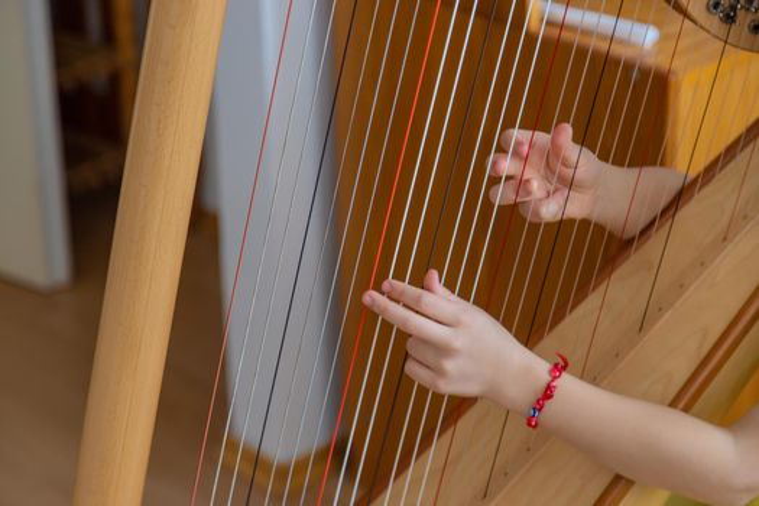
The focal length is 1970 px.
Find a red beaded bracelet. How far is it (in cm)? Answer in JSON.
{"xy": [547, 391], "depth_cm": 137.1}
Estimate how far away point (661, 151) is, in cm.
165.4
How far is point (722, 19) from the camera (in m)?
1.364
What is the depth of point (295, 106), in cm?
179.7
